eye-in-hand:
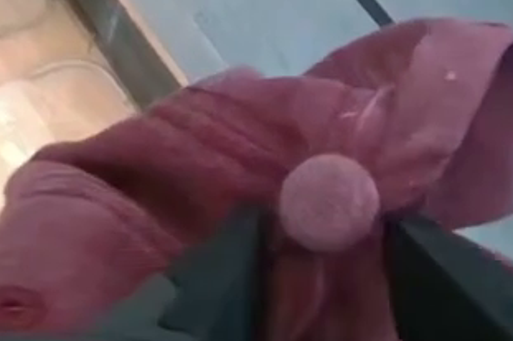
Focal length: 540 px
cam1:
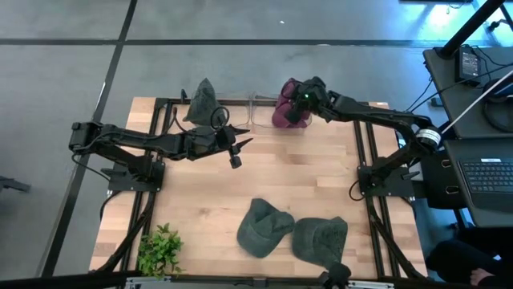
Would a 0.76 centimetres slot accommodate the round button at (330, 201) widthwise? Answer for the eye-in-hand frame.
no
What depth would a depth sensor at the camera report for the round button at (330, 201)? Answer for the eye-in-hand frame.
9.5 centimetres
